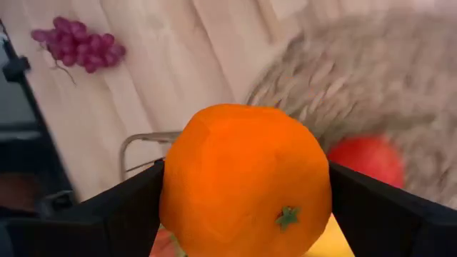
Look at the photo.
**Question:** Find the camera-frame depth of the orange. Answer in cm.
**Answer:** roughly 7 cm

